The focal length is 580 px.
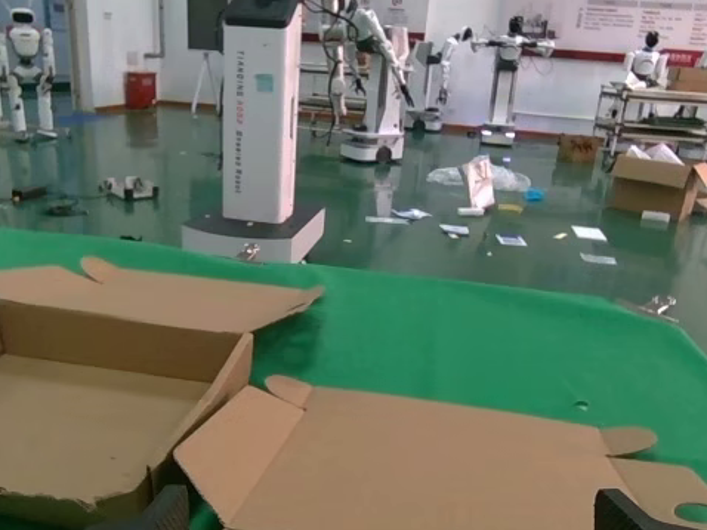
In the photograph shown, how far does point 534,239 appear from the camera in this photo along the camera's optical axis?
3649 millimetres

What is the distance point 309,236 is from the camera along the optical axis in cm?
274.7

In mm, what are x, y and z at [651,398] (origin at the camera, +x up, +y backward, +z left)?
(-124, -537, -276)

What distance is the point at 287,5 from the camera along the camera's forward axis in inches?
97.57

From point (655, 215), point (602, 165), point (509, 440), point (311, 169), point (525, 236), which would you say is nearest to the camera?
point (509, 440)

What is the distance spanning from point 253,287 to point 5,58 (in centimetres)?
583.5

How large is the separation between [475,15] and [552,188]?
2425 millimetres

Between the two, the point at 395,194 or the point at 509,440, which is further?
the point at 395,194

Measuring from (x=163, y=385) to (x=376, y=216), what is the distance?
11.288 ft

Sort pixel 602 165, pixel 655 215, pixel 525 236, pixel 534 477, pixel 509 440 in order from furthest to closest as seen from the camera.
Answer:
pixel 602 165 > pixel 655 215 > pixel 525 236 > pixel 509 440 > pixel 534 477

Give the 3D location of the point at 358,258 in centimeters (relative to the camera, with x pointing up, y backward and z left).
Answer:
(3.7, -314.8, -2.8)

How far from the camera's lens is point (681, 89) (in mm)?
5561

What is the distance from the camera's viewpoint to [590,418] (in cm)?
50.0

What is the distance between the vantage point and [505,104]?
6229 mm

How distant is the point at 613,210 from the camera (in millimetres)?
4465

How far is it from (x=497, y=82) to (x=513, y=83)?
0.171m

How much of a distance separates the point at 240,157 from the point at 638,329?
2.143m

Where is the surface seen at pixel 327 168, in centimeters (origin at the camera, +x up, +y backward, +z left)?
(87.8, -524.9, 23.5)

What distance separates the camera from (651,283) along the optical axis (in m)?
3.065

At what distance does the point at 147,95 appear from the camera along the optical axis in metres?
6.819

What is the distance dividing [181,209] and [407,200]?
1.644 m

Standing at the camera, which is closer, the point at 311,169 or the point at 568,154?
the point at 311,169
